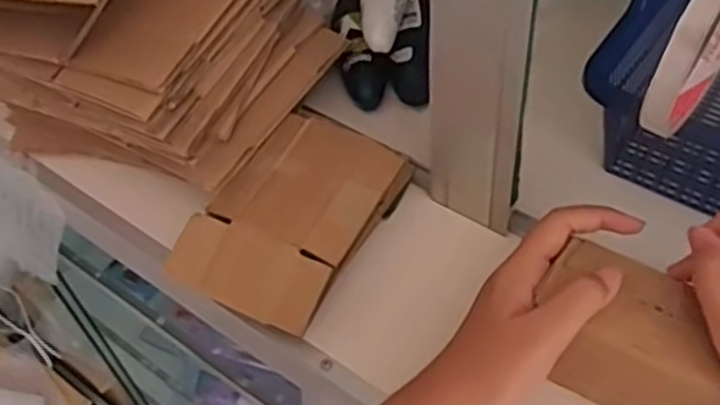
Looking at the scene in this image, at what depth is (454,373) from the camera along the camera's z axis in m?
0.379

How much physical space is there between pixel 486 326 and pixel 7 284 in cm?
124.7

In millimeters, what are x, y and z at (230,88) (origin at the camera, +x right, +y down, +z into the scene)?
(-88, -77, 512)

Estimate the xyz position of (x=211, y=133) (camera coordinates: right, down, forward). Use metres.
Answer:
(-0.099, -0.046, 0.505)

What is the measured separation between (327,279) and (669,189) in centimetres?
24.5

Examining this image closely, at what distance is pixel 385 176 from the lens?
492 millimetres

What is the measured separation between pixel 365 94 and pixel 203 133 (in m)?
0.143

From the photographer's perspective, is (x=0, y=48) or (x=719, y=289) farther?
(x=0, y=48)

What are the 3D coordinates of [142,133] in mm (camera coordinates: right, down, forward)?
(-137, -43, 476)

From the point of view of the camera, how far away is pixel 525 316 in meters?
0.375

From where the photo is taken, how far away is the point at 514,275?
15.46 inches

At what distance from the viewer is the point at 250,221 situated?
48.1 cm

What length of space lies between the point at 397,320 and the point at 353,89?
0.195m

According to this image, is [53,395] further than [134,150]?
Yes

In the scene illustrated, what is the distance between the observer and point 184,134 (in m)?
0.491

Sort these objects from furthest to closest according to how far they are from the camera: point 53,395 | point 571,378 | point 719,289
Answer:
point 53,395 → point 571,378 → point 719,289

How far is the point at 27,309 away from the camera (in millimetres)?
1446

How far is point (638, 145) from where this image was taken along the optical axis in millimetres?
540

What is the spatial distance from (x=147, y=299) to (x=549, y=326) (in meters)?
0.780

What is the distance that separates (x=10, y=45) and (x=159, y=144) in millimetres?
126

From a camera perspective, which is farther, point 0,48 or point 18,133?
point 18,133

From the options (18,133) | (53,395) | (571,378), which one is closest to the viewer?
(571,378)

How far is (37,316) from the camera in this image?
1.463 meters
